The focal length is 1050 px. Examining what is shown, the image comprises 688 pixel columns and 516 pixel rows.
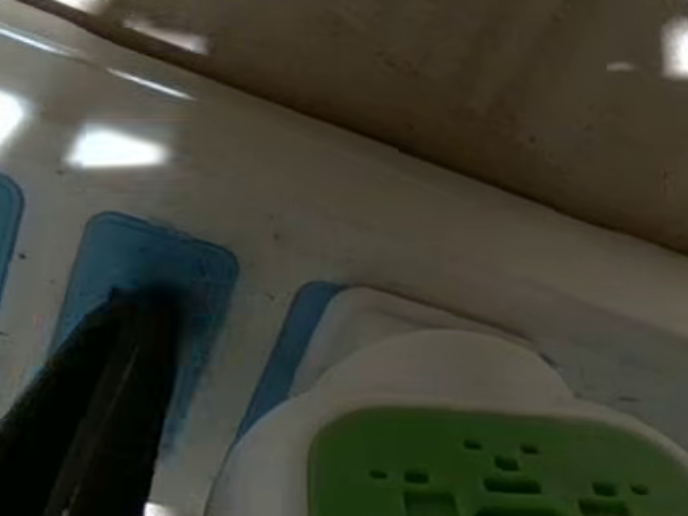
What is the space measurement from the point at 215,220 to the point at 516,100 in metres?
0.04

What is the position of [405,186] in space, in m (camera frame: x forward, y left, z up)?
(0.140, -0.008, 0.009)

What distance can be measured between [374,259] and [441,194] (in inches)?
0.50

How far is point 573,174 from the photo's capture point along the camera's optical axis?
14.5 centimetres

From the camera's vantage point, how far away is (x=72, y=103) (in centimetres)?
13.6

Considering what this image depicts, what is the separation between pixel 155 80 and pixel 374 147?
1.16 inches

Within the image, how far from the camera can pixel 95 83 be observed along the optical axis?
13.7 centimetres

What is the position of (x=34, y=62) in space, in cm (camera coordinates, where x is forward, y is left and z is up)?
(13.6, 3.8, 2.4)

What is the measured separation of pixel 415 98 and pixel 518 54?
14mm

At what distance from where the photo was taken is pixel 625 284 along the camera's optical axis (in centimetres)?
14.2

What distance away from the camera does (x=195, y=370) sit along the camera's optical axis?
0.15m

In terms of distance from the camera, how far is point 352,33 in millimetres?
138

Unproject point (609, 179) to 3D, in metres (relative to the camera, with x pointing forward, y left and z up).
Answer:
(0.145, -0.037, 0.011)

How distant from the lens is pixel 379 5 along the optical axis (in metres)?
0.14

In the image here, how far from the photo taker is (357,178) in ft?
0.46

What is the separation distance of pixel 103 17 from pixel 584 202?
0.07m

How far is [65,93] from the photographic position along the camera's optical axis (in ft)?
0.45
